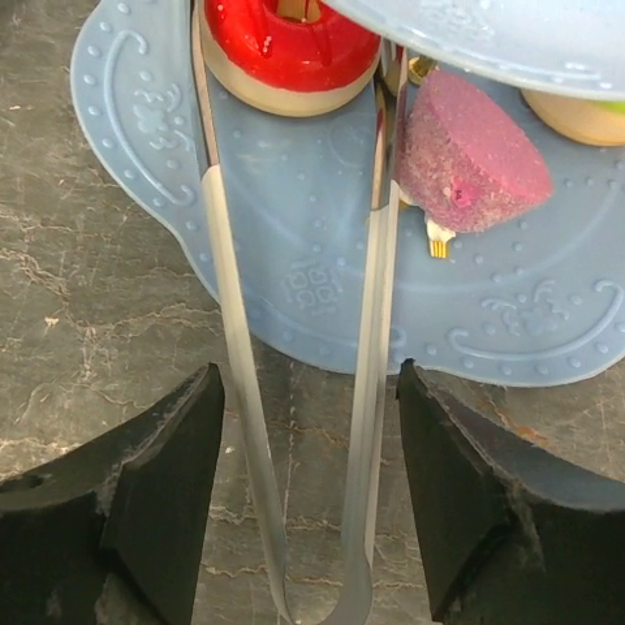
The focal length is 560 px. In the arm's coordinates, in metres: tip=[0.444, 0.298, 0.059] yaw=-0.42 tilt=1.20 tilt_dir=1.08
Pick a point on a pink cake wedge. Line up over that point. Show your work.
Pink cake wedge: pixel (474, 179)
Going straight down, the gripper lands at: (289, 402)
Gap right in the picture: about 0.052 m
Gap up in the picture: about 0.064 m
Picture right, in the arm's axes = (cos(yaw), sin(yaw)) = (cos(-0.42), sin(-0.42)) = (0.913, -0.408)
Picture up, in the arm's axes = (-sin(yaw), cos(yaw)) = (0.408, 0.913)
Move = gap right * picture right + gap up * picture up = 0.052 * (0.913, -0.408) + 0.064 * (0.408, 0.913) = (0.074, 0.037) m
Target = tip + move = (0.444, 0.298) + (0.074, 0.037) = (0.518, 0.335) m
Length of the move = sqrt(0.074^2 + 0.037^2) = 0.083 m
Lined up before the move (within 0.02 m)? 0.083 >= 0.02, so no
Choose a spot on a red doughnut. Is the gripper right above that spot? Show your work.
Red doughnut: pixel (293, 65)
Going straight down, the gripper lands at: (289, 402)
Gap right in the picture: about -0.004 m
Gap up in the picture: about 0.108 m
Picture right, in the arm's axes = (cos(yaw), sin(yaw)) = (cos(-0.42), sin(-0.42)) = (0.913, -0.408)
Picture up, in the arm's axes = (-sin(yaw), cos(yaw)) = (0.408, 0.913)
Move = gap right * picture right + gap up * picture up = -0.004 * (0.913, -0.408) + 0.108 * (0.408, 0.913) = (0.040, 0.100) m
Target = tip + move = (0.444, 0.298) + (0.040, 0.100) = (0.484, 0.398) m
Length of the move = sqrt(0.040^2 + 0.100^2) = 0.108 m
Lined up (within 0.02 m)? 0.108 >= 0.02, so no
